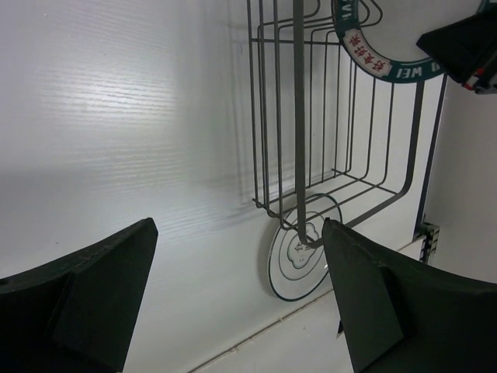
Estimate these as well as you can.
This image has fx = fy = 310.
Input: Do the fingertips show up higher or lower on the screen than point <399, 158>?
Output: lower
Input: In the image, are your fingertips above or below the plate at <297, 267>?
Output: above
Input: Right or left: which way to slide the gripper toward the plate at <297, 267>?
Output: right
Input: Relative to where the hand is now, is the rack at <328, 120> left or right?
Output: right
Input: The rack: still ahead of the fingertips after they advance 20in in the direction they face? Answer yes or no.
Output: no
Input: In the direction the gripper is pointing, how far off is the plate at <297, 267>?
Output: about 5.4in
